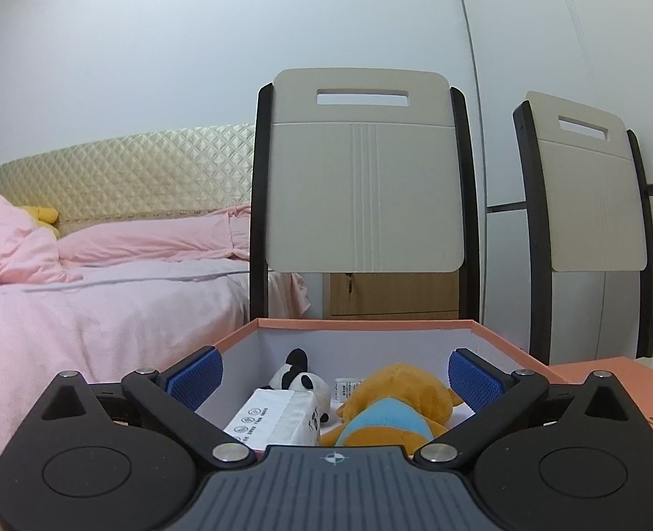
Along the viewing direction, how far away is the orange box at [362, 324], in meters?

around 0.472 m

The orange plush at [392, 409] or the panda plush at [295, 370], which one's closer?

the orange plush

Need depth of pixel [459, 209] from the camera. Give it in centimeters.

around 50.8 cm

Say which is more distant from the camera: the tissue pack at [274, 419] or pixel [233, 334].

pixel [233, 334]

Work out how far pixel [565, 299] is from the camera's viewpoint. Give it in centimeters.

around 86.8 cm

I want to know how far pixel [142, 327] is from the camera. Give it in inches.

around 10.6 in

